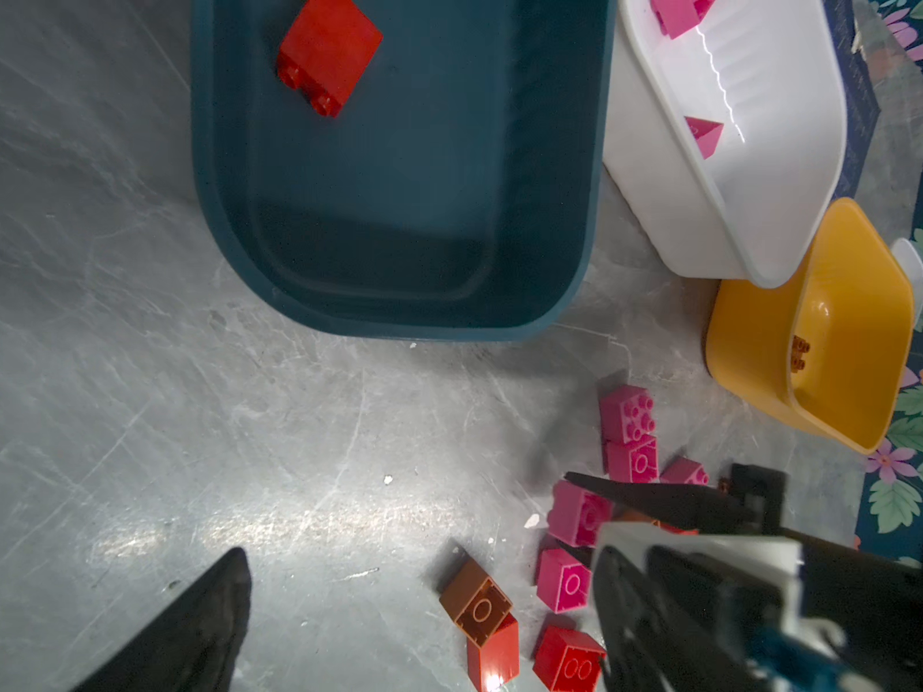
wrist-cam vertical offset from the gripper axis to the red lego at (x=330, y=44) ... 123 millimetres up
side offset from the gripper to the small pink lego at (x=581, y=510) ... 88 millimetres to the right
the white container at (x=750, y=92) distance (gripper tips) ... 411 millimetres
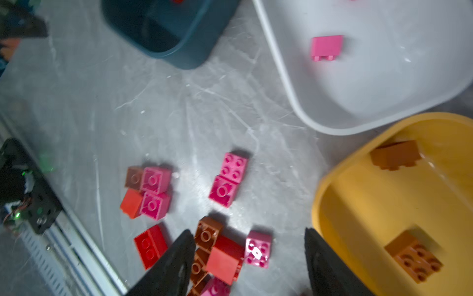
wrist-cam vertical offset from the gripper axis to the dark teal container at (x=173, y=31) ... 122 millimetres up
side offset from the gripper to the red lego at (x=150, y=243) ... 145 millimetres to the left
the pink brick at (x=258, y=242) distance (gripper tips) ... 140 millimetres
